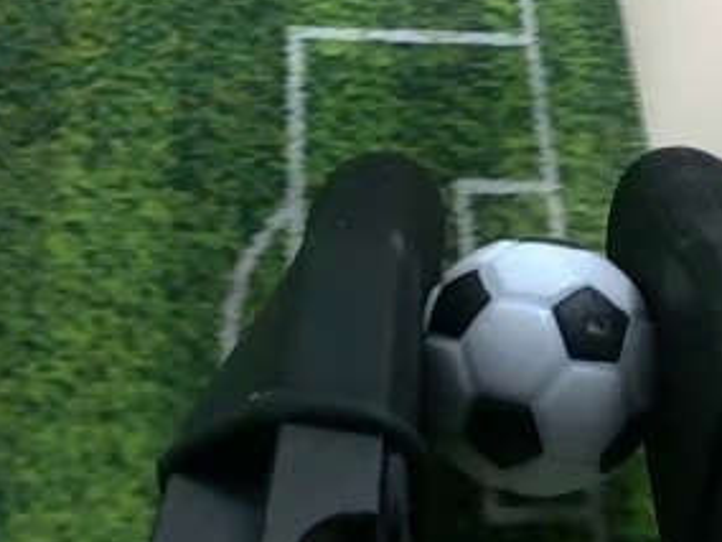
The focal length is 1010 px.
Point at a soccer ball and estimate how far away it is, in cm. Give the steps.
Pixel: (537, 349)
Edges: (535, 497), (543, 243)
Size in pixels = sqrt((543 - 535)^2 + (497 - 243)^2) = 254 px
Actual size ≈ 2.1 cm
Depth = focal length * actual size / size in pixels = 1010 * 2.1 / 254 = 8.4 cm
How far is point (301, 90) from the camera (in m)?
0.12
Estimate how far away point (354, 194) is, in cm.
8.8
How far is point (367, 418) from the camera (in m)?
0.06
